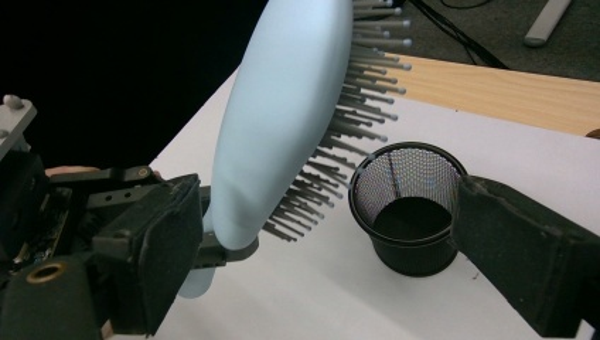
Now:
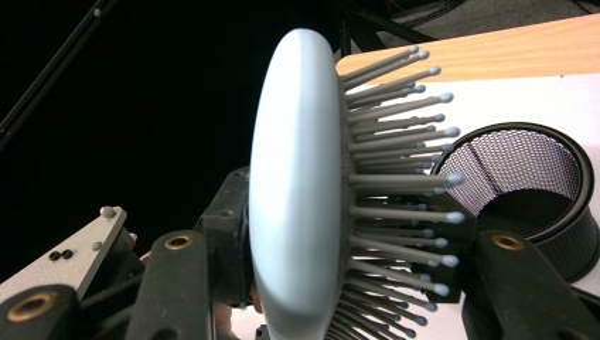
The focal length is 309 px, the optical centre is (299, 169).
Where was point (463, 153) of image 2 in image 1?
[382, 160]
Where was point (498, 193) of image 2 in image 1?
[398, 197]
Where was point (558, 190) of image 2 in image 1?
[440, 202]
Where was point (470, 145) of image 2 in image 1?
[389, 155]
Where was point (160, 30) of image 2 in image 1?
out of view
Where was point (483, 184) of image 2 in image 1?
[388, 188]
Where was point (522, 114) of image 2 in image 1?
[426, 136]
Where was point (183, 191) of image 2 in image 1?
[64, 142]
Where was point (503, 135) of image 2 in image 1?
[415, 152]
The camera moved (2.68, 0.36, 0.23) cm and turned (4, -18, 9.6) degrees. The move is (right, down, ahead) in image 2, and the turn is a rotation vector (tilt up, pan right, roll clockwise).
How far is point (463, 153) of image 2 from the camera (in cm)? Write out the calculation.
Same point in image 1: (382, 160)
Lens distortion: small
Without the rotation = (382, 160) rotated by (-4, 18, -9.6) degrees = (498, 157)
Shift in x = 498 - 463 = 35 px
Pixels from centre = 498 - 299 = 199 px
Depth = (focal length × move right - pixels from centre × move ahead) / shift = (309 × 2.68 - 199 × 0.23) / 35 = (828.12 - 45.77) / 35 = 782.35 / 35 = 22.4 cm
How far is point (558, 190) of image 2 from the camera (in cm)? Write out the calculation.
Same point in image 1: (440, 202)
Lens distortion: small
Without the rotation = (440, 202) rotated by (-4, 18, -9.6) degrees = (591, 195)
Shift in x = 591 - 558 = 33 px
Pixels from centre = 591 - 299 = 292 px
Depth = (focal length × move right - pixels from centre × move ahead) / shift = (309 × 2.68 - 292 × 0.23) / 33 = (828.12 - 67.16) / 33 = 760.96 / 33 = 23.1 cm
